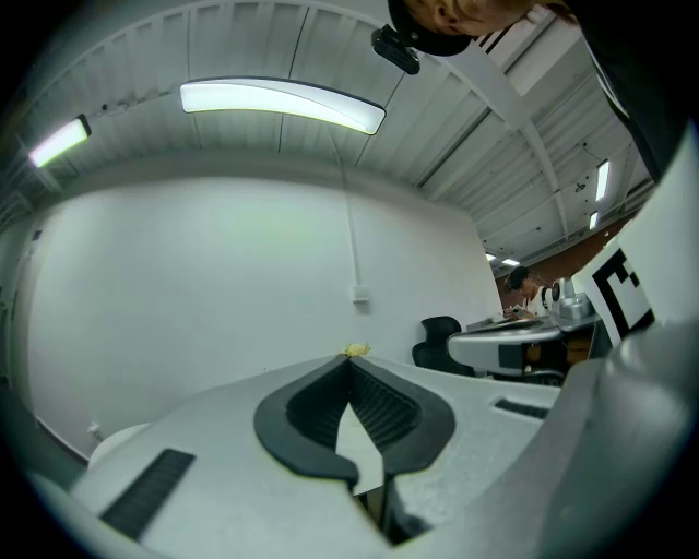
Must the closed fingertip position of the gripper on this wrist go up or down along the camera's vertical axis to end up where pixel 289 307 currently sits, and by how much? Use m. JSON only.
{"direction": "down", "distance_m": 0.100}

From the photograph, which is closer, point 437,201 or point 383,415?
point 383,415

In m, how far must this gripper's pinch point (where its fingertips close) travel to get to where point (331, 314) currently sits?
0.806

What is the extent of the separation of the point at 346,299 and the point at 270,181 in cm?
105.4

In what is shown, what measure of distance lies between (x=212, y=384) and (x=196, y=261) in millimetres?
648

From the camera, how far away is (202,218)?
80.4cm

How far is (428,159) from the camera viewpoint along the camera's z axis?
147.0cm

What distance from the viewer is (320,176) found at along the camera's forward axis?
1.290 metres

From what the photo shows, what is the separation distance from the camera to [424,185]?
181.9 centimetres

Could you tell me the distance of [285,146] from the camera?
121.4 centimetres

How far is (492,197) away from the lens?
1926 millimetres

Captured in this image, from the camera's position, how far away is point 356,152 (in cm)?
138.6

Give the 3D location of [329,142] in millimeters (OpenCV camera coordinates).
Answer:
(-180, -1239, 1245)

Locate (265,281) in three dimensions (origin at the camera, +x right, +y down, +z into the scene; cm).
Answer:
(-44.8, 1.6, 83.3)

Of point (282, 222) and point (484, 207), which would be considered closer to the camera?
point (282, 222)

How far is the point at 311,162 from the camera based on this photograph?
1331 mm

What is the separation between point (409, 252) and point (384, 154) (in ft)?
3.491

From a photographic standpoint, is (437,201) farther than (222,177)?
Yes

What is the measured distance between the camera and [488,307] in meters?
1.540

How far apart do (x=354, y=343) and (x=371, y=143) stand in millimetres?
1707

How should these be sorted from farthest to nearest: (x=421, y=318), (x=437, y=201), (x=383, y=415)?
(x=437, y=201) > (x=421, y=318) > (x=383, y=415)

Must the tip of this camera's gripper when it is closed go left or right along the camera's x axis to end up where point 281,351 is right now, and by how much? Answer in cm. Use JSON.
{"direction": "left", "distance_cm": 33.9}

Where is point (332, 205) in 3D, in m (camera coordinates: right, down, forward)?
(-0.127, -0.560, 1.205)

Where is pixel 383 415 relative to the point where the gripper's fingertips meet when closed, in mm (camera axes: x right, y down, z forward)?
(11, 20, -38)

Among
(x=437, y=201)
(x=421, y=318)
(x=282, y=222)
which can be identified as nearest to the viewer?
(x=282, y=222)

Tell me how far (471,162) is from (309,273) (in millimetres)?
1938

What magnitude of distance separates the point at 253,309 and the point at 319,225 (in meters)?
0.678
